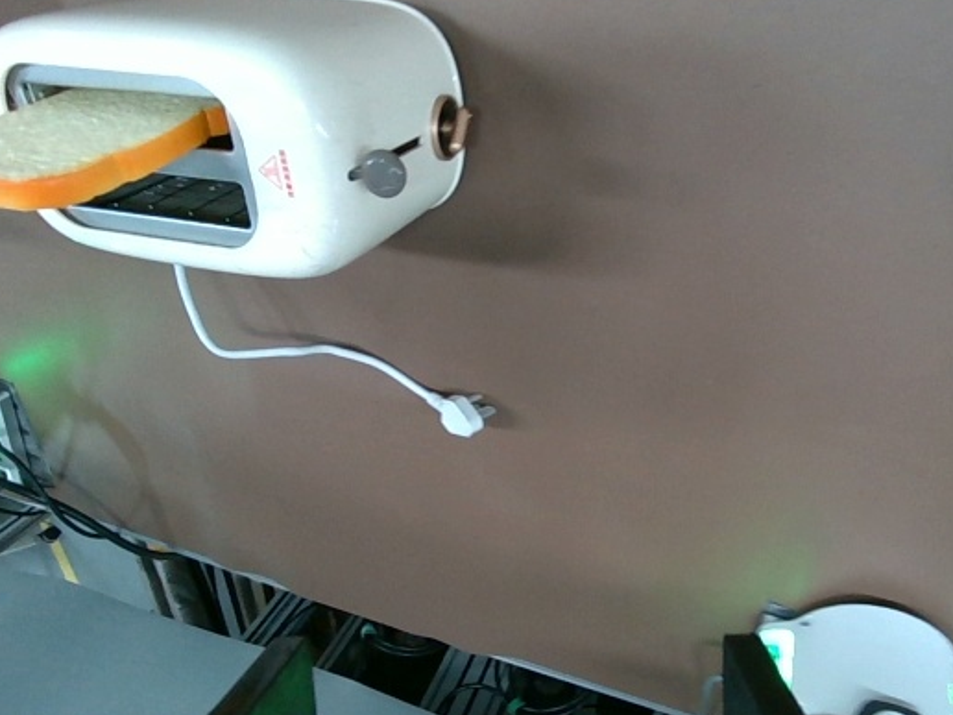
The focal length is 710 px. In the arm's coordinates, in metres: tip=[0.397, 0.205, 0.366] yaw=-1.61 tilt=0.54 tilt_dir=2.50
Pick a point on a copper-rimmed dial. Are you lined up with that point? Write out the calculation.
Copper-rimmed dial: pixel (453, 124)
Going straight down, the gripper lands at: (737, 172)
Offset right in the image ≈ -0.173 m
Offset up in the image ≈ 0.031 m
Image right, in the arm's axes = (cos(yaw), sin(yaw)) = (cos(-1.61), sin(-1.61)) = (-0.039, -0.999)
Image up, in the arm's axes = (-sin(yaw), cos(yaw)) = (0.999, -0.039)
Move = offset right * image right + offset up * image up = -0.173 * (-0.039, -0.999) + 0.031 * (0.999, -0.039) = (0.038, 0.172) m
Target = tip + move = (0.397, 0.205) + (0.038, 0.172) = (0.435, 0.377) m
Length of the move = sqrt(0.038^2 + 0.172^2) = 0.176 m
Lined up (within 0.02 m)? 0.176 >= 0.02, so no
